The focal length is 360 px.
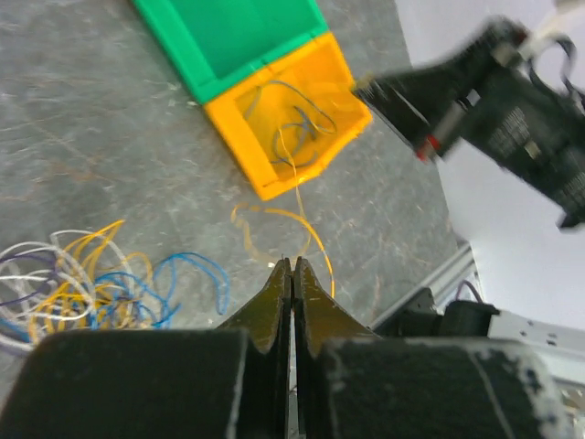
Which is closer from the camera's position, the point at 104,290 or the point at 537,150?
the point at 537,150

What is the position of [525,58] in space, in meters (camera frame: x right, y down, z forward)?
(0.141, -0.101, 0.220)

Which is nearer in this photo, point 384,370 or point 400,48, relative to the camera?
point 384,370

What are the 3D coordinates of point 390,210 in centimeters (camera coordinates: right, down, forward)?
(15.7, -1.6, 60.7)

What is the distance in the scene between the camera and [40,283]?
284 millimetres

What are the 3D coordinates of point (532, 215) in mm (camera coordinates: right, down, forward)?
(447, -10, 677)

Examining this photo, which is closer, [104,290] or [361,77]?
[104,290]

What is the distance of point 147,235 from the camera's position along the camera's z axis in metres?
0.342

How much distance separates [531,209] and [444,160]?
18.6cm

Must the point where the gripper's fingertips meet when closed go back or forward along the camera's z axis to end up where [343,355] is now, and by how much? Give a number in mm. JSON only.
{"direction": "back", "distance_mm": 117}

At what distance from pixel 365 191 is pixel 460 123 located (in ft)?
1.042

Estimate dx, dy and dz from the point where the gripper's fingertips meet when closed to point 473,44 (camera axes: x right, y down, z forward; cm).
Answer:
(11.7, -13.5, 8.4)

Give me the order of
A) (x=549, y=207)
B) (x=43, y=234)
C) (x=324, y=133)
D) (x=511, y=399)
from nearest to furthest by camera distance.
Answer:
(x=511, y=399)
(x=43, y=234)
(x=324, y=133)
(x=549, y=207)

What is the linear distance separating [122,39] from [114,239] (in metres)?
0.194

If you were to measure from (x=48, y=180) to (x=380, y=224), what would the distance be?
44.9 cm

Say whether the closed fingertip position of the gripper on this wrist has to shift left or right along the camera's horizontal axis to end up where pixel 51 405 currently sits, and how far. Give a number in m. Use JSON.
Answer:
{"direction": "left", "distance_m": 0.018}

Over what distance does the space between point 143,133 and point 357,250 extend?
335 millimetres

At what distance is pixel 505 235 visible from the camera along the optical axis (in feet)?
2.368

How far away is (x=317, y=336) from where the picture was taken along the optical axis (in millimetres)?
71

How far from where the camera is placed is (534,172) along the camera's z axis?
0.795ft

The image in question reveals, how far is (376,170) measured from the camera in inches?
23.27

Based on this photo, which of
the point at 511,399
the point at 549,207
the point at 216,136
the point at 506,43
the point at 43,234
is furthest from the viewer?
the point at 549,207

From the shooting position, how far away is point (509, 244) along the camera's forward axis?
2.369ft

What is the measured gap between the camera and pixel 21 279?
0.906 feet

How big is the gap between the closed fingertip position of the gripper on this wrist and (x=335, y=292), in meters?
0.365

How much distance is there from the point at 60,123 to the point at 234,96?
0.155 metres

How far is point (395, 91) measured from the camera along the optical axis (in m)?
0.285
